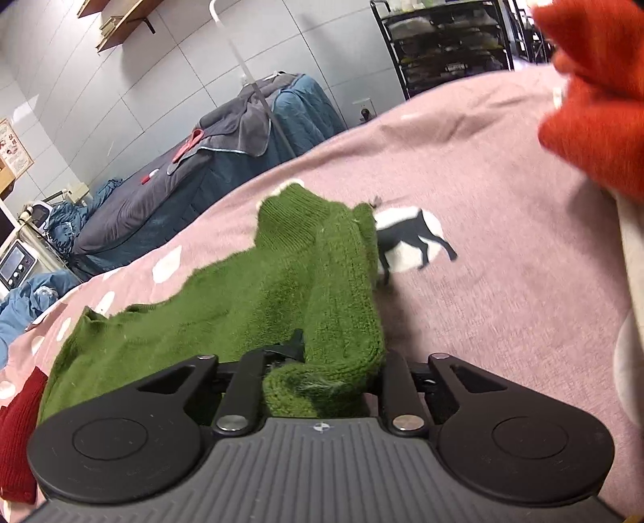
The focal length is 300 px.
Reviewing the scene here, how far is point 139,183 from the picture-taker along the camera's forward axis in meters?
1.215

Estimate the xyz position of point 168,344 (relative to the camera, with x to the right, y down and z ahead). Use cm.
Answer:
(-11.6, 6.2, 20.1)

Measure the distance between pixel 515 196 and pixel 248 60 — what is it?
1391 mm

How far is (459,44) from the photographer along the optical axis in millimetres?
586

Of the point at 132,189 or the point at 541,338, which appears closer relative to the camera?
the point at 541,338

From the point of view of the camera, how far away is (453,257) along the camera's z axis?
17.2cm

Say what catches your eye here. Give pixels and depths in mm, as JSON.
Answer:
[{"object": "green sweater", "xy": [250, 305], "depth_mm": 157}]

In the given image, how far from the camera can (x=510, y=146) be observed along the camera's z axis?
0.584 feet

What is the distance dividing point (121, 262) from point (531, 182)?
4.885 ft

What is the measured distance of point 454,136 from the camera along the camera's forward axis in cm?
23.0

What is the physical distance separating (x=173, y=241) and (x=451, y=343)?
45.2 cm

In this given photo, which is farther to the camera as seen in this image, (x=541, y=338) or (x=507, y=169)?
(x=507, y=169)

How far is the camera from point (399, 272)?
188mm

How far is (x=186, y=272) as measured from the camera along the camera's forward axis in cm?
35.7

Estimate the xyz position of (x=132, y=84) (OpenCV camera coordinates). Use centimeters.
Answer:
(-109.9, -103.1, 126.2)

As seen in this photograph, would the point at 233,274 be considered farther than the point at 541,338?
Yes

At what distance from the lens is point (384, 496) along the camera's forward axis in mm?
37

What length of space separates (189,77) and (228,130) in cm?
86.7
